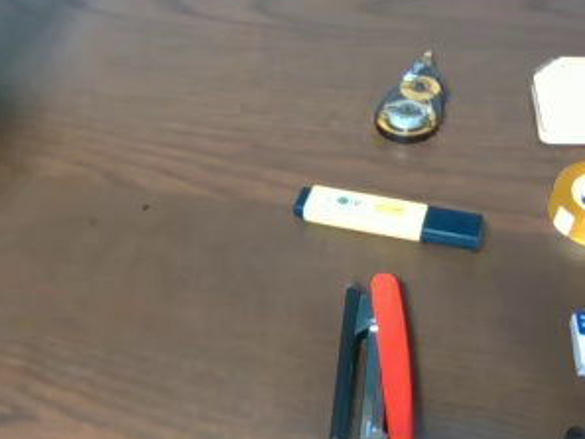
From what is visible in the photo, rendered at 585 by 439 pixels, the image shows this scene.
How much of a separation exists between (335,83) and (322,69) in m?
0.022

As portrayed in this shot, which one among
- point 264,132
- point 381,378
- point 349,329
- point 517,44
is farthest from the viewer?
point 517,44

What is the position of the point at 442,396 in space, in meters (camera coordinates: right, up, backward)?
(0.077, -0.093, -0.338)

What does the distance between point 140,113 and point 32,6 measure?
242 mm

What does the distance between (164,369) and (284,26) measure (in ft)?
1.128

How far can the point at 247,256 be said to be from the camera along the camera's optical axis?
40.9cm

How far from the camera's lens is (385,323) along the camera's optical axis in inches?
13.57

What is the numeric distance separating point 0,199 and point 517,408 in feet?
1.236

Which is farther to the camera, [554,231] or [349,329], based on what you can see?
[554,231]

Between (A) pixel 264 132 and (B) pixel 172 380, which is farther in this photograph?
(A) pixel 264 132

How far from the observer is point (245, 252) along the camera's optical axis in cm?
41.2

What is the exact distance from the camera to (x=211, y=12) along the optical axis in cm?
60.6

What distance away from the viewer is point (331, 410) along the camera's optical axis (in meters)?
0.337

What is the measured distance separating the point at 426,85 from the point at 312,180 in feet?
0.377

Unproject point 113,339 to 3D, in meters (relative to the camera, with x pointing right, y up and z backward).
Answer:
(-0.109, -0.073, -0.376)

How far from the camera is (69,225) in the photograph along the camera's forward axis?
0.442 meters

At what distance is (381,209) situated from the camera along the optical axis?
0.405 meters

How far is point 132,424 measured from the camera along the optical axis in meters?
0.340

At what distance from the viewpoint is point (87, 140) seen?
50.1cm

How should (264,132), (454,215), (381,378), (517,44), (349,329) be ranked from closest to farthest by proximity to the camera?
(381,378)
(349,329)
(454,215)
(264,132)
(517,44)

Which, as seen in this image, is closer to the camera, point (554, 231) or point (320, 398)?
point (320, 398)

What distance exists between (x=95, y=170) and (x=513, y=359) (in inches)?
12.47

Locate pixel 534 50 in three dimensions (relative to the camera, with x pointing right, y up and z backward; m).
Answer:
(0.186, 0.131, -0.520)
